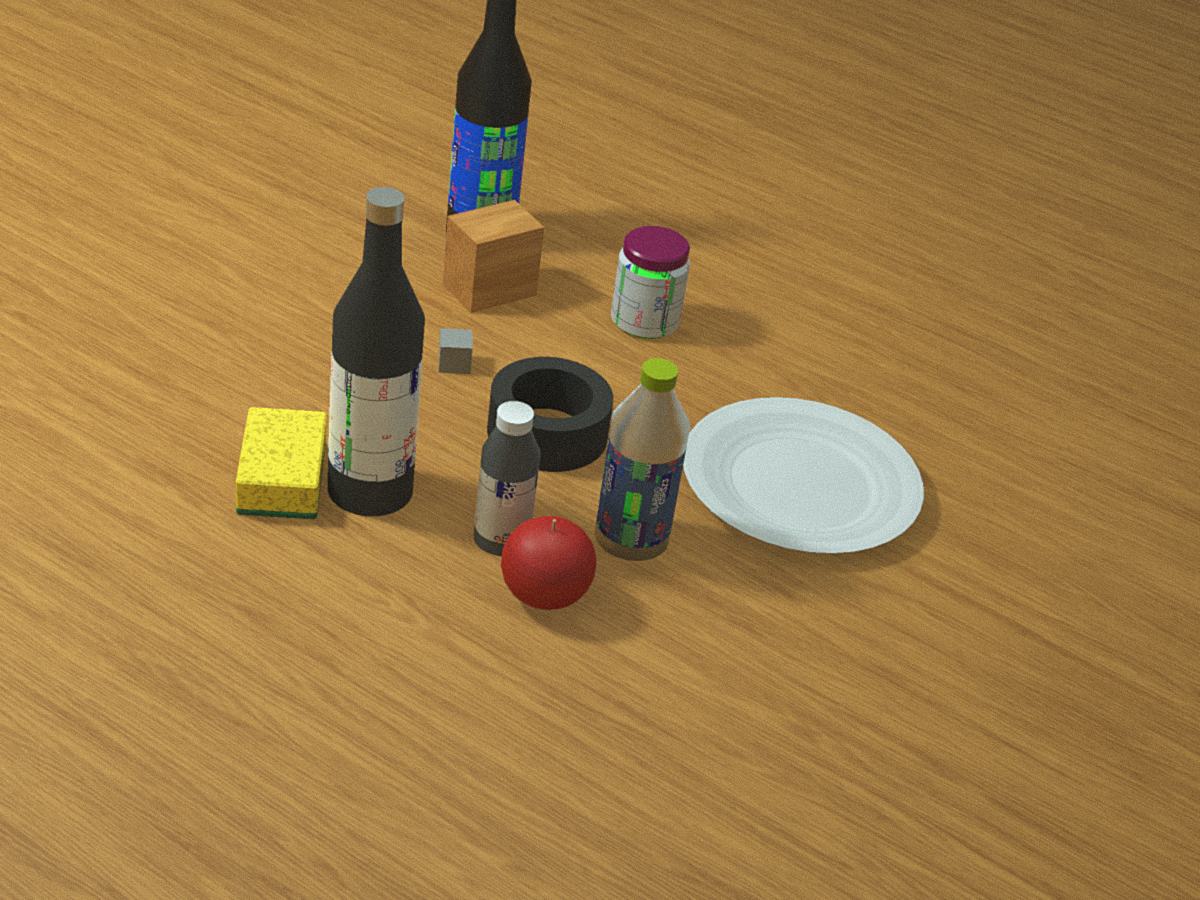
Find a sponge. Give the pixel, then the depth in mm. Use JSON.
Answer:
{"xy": [281, 463], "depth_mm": 1594}

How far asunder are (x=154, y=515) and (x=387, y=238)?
33.1 centimetres

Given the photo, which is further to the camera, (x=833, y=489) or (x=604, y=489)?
(x=833, y=489)

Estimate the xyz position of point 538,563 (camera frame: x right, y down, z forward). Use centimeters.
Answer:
(-5.0, 9.2, 149.8)

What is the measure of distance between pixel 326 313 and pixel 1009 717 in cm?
78.0

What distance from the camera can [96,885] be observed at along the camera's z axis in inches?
50.25

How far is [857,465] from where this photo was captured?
5.716 ft

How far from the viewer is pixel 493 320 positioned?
1.867 meters

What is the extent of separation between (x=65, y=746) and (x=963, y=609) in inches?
29.80

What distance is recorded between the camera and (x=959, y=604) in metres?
1.611

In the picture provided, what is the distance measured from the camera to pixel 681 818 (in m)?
1.385

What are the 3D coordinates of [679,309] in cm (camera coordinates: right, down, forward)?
(8.0, -14.2, 186.6)

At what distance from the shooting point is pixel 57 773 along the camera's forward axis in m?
1.349

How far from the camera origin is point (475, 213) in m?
1.866

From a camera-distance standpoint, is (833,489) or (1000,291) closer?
(833,489)

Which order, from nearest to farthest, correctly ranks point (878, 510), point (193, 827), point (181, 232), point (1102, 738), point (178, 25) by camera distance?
point (193, 827)
point (1102, 738)
point (878, 510)
point (181, 232)
point (178, 25)

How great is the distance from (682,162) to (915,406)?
49.3cm

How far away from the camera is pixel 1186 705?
1.545 metres
